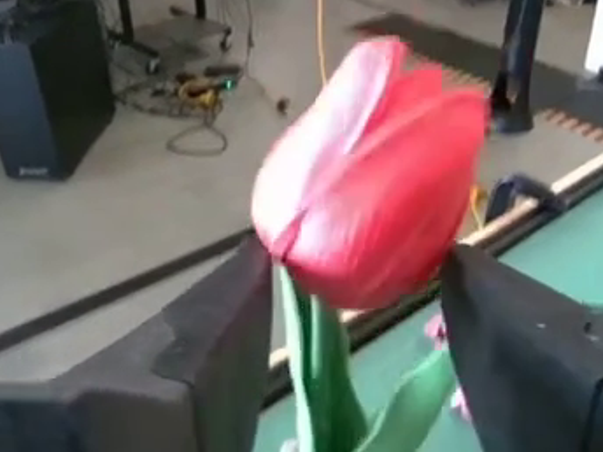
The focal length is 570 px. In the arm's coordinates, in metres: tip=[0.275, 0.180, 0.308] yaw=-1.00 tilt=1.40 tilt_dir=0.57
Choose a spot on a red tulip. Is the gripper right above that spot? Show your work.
Red tulip: at (372, 170)
Where the gripper would land: (359, 265)
Error right in the picture ≈ 0.001 m
Error up in the picture ≈ -0.002 m
Picture right, in the arm's axes = (cos(yaw), sin(yaw)) = (cos(-1.00), sin(-1.00)) = (0.540, -0.841)
Picture up, in the arm's axes = (-sin(yaw), cos(yaw)) = (0.841, 0.540)
Move = error right × picture right + error up × picture up = 0.001 × (0.540, -0.841) + (-0.002) × (0.841, 0.540) = (-0.001, -0.002) m
Target = tip + move = (0.275, 0.180) + (-0.001, -0.002) = (0.274, 0.178) m
Length of the move = √((-0.001)² + (-0.002)²) = 0.002 m
Lined up (within 0.02 m)? 0.002 < 0.02, so yes
